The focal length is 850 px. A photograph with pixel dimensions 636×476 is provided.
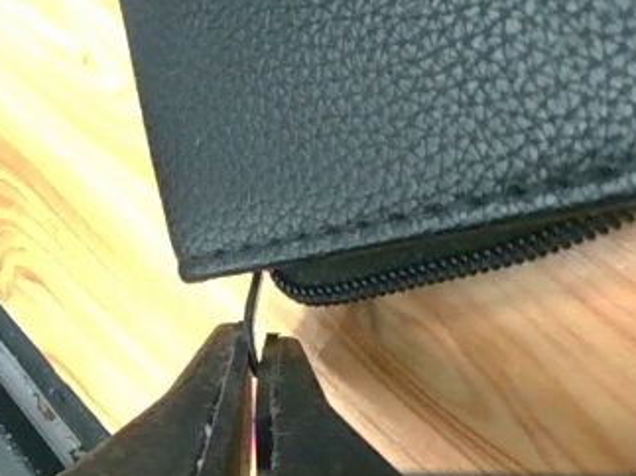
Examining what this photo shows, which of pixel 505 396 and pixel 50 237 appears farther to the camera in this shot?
pixel 50 237

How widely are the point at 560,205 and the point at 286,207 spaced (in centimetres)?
4.3

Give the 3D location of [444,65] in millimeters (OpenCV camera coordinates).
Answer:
(16, -22, 107)

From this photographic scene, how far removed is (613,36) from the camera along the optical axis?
0.093m

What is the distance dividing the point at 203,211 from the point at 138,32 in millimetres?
35

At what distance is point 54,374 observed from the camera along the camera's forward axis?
230 millimetres

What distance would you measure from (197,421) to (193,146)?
0.181 feet

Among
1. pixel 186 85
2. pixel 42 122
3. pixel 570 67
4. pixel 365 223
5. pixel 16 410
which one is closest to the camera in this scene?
pixel 570 67

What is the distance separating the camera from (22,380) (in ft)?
0.808

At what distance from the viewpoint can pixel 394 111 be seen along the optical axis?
0.113 m

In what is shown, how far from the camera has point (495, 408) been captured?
0.130 m

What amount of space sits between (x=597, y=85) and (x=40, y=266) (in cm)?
16.1

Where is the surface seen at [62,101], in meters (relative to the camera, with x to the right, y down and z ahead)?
(-0.061, -0.032, 0.199)

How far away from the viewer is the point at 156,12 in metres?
0.142

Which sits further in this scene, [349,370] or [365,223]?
[349,370]

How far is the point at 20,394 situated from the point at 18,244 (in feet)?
0.174

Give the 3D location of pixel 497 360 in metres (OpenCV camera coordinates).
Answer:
(0.027, 0.019, 0.128)

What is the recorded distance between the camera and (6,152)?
21.9cm

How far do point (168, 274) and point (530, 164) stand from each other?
9.9 centimetres

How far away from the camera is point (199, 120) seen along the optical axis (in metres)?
0.138

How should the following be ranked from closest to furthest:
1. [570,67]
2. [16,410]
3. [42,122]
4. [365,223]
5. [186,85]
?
[570,67]
[365,223]
[186,85]
[42,122]
[16,410]

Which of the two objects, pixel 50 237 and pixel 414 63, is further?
pixel 50 237

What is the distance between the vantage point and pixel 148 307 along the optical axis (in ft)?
0.611
